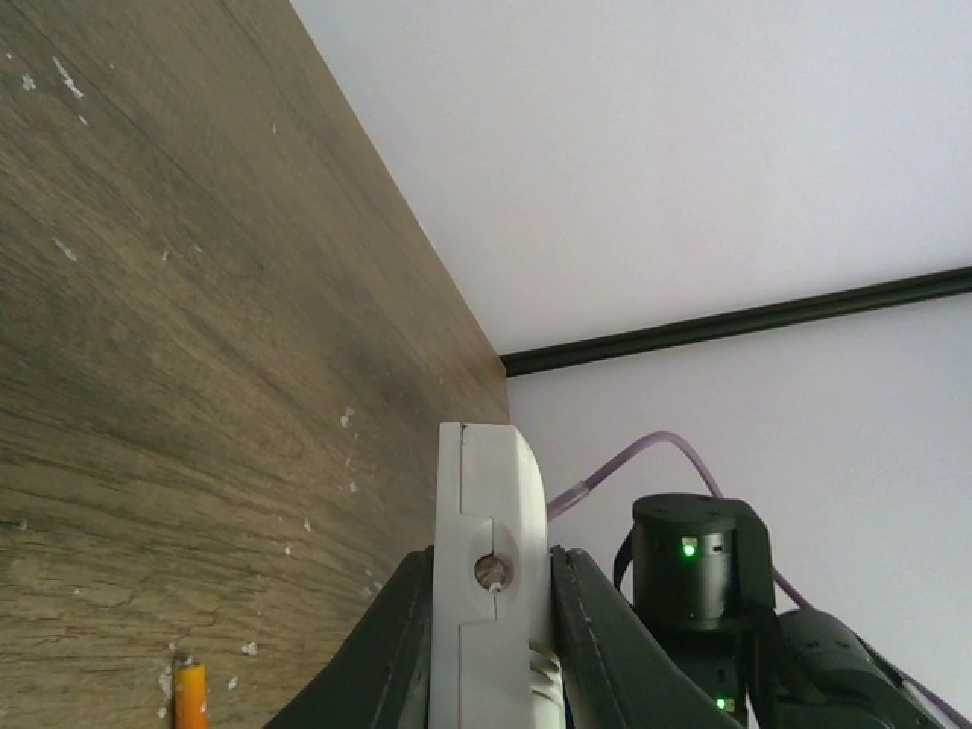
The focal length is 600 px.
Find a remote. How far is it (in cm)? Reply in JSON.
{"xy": [488, 532], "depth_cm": 8.4}
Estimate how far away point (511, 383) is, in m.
0.998
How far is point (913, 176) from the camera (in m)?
0.699
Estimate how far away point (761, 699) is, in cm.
29.8
